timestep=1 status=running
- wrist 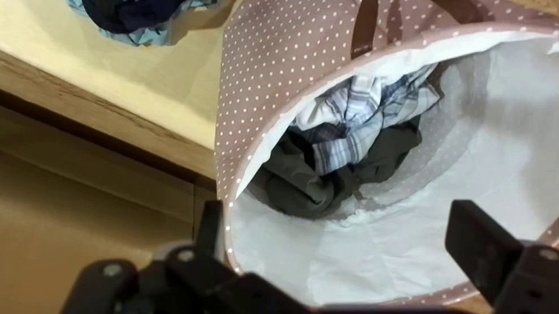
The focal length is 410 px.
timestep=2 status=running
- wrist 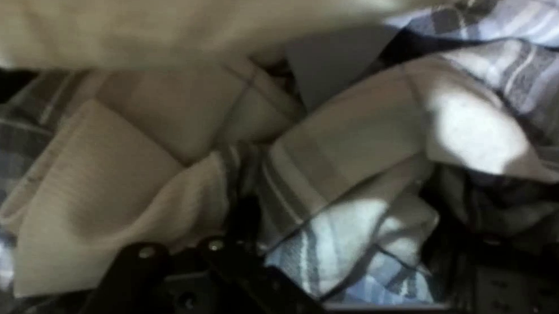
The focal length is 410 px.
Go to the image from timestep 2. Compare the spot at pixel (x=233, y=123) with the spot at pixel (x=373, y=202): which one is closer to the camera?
spot at pixel (x=373, y=202)

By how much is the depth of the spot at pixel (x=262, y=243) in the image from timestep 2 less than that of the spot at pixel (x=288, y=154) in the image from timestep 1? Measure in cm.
49

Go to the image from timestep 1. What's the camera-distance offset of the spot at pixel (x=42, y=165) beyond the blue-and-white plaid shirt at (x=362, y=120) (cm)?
36

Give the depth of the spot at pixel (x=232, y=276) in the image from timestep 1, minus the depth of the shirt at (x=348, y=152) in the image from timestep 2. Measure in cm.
-4

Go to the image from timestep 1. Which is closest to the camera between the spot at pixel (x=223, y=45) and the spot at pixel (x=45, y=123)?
spot at pixel (x=223, y=45)

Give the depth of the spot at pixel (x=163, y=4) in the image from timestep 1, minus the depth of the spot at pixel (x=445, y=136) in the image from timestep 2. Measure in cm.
46

